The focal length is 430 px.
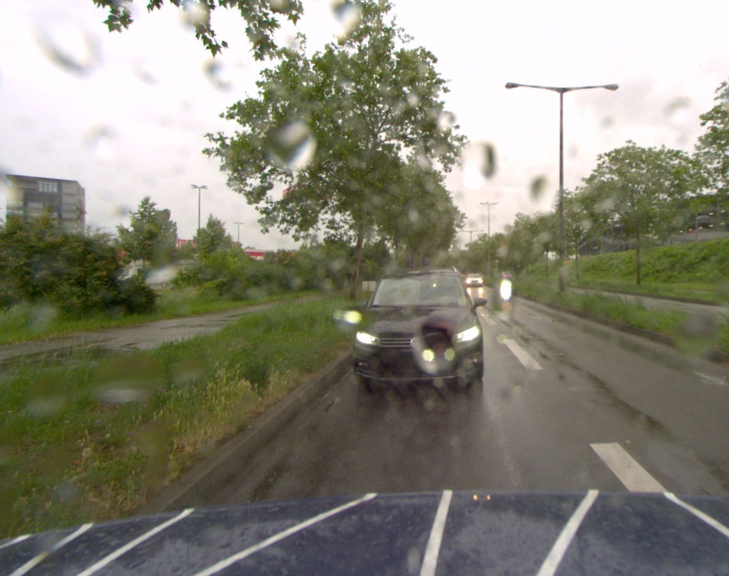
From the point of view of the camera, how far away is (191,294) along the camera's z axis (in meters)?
22.2

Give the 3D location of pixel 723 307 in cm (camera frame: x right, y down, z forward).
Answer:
(1593, 94, 1645)

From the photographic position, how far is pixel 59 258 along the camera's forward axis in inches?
594

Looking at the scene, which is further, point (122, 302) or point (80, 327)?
point (122, 302)

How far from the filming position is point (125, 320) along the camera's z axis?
16.0m

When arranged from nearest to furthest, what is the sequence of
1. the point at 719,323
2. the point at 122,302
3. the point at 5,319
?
the point at 719,323 → the point at 5,319 → the point at 122,302

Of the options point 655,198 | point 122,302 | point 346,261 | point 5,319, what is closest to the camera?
point 5,319

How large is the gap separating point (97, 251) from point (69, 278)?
1.20 m

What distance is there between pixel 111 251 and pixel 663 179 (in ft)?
111

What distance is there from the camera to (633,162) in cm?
2859

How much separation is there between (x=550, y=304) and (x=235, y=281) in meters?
15.5

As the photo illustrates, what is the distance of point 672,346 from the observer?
24.1 ft

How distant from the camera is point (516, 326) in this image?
1199 centimetres

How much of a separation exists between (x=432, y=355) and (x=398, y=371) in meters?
0.47

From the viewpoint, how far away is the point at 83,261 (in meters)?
15.6

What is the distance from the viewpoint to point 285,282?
2853 cm

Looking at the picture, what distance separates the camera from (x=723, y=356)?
6013 millimetres

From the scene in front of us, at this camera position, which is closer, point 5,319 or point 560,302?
point 5,319

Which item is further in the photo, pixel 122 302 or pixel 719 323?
pixel 122 302

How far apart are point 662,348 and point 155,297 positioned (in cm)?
1663

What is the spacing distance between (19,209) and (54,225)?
1149 mm

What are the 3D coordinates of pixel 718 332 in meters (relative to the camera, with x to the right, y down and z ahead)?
(7.43, 0.95, 7.82)

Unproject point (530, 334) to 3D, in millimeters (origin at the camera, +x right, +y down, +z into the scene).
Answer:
(4341, 1207, 10566)
